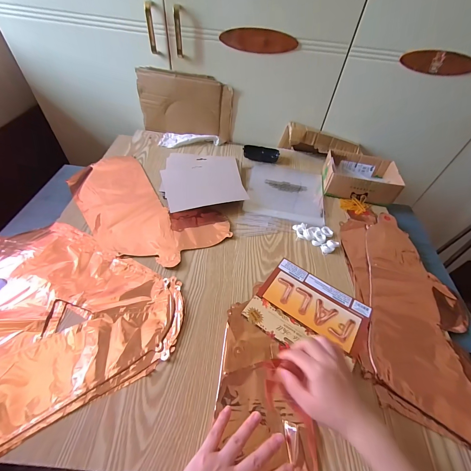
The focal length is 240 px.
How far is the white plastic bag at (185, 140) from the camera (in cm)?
76.6
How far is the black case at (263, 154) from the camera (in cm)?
74.8
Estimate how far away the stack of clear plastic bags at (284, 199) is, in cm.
65.8
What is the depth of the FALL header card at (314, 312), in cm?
44.1
